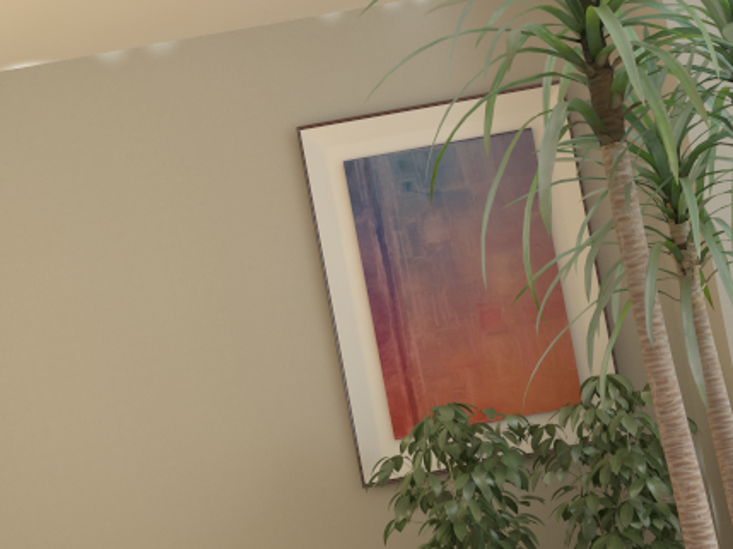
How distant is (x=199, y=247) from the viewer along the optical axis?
23.8ft

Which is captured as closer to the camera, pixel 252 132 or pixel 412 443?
pixel 412 443

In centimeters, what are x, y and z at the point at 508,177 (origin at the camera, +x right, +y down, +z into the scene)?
(68, -46, 722)

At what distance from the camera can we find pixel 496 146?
7241mm

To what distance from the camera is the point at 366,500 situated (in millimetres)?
7108

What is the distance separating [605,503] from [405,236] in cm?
173

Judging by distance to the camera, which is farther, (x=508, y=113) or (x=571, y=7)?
(x=508, y=113)

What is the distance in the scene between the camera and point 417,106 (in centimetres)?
725

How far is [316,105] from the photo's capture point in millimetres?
7311

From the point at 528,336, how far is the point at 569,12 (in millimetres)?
4666

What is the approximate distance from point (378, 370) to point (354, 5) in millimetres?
1739

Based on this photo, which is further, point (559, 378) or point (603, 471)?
point (559, 378)

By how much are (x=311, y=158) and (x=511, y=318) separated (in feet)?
4.00

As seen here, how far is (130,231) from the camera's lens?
726 centimetres

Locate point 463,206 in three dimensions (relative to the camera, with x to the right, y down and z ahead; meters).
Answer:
(0.47, -0.32, 7.21)

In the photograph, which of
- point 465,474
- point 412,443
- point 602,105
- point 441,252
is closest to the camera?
point 602,105

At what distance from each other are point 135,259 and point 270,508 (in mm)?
1348

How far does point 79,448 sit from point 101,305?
688mm

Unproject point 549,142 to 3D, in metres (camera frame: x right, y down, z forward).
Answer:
(0.27, -0.19, 2.25)

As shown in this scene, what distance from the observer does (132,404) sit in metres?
7.17

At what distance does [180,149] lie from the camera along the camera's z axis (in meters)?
7.30

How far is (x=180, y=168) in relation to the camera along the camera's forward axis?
23.9ft

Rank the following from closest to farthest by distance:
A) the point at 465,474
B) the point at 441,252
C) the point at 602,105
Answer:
1. the point at 602,105
2. the point at 465,474
3. the point at 441,252
